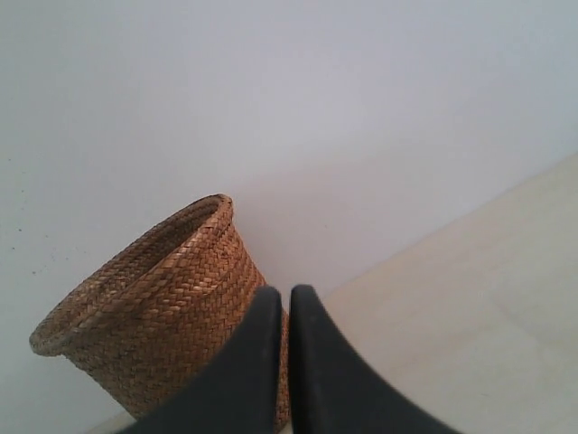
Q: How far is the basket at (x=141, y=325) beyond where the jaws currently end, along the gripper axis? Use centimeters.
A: Around 25 centimeters to go.
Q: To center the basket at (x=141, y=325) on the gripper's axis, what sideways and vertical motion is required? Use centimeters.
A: It's 13 centimeters to the left and 19 centimeters down.
